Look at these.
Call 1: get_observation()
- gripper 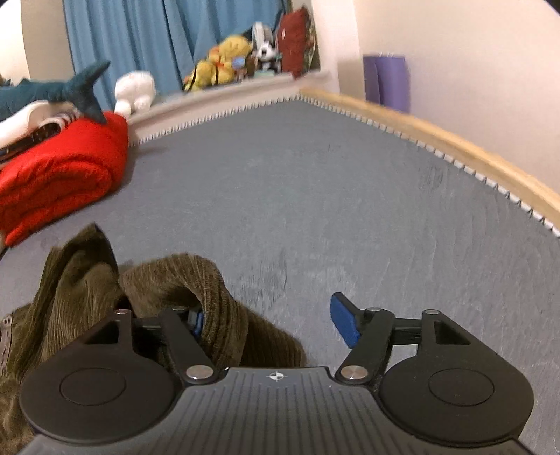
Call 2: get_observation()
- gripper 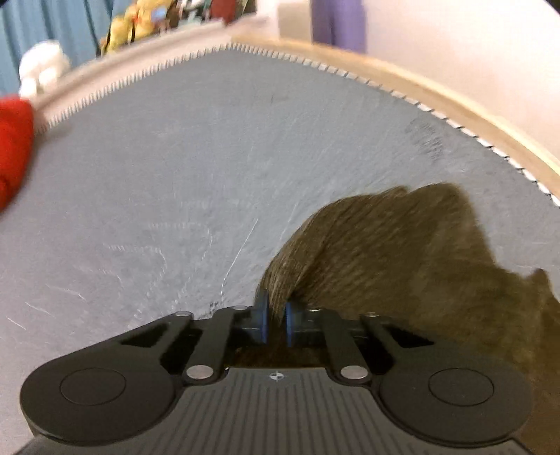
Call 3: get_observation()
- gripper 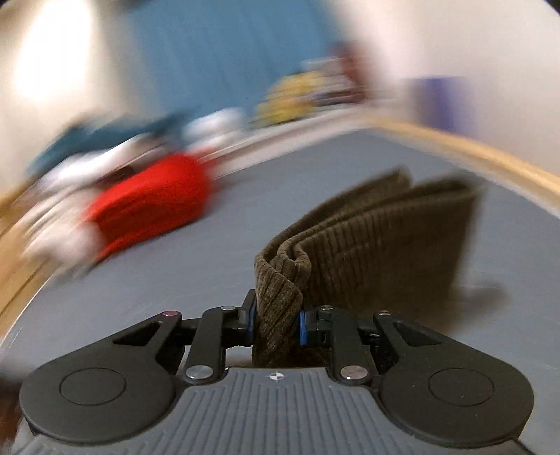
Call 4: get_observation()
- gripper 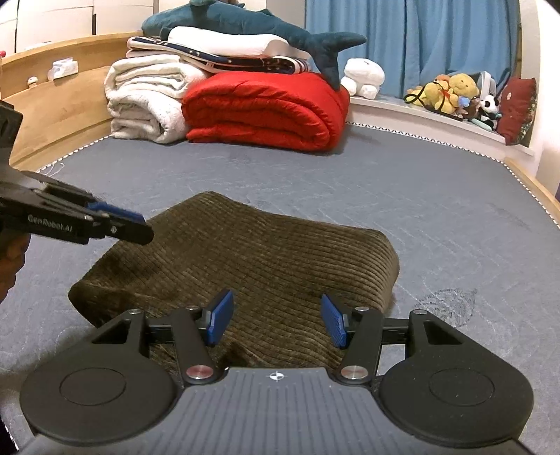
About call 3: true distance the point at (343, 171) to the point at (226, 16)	1707 mm
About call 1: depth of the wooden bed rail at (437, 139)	524 mm
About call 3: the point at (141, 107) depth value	1535 mm
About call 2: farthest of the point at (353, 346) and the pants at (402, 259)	The pants at (402, 259)
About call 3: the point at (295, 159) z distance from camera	1201 mm
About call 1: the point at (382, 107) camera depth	761 mm
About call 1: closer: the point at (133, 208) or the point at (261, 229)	The point at (261, 229)
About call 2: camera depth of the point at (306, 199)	264 mm
